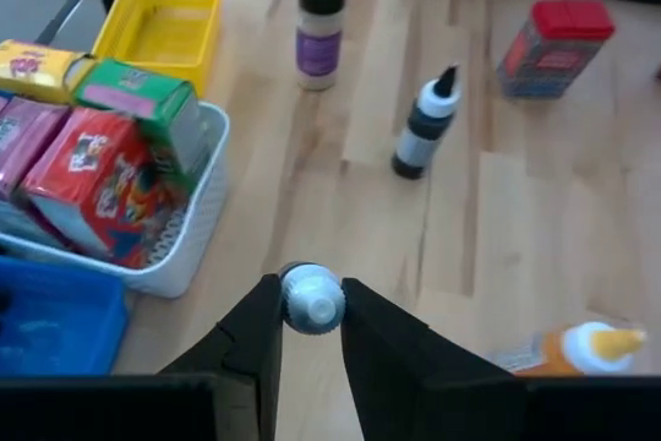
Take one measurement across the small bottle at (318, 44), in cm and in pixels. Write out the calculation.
Physical span ≈ 4.3 cm
Opposite edges: (296, 43), (340, 46)
Span in the image = √((340 − 296)² + (46 − 43)²) = 44 px
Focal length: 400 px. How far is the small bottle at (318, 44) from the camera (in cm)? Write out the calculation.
Distance from the camera = focal length × physical span / span in the image = 400 × 4.3 / 44 = 39.1 cm
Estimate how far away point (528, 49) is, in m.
0.38
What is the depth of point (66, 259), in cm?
26.2
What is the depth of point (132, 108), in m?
0.26
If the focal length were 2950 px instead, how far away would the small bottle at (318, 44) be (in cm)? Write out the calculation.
Distance from the camera = focal length × physical span / span in the image = 2950 × 4.3 / 44 = 288.3 cm
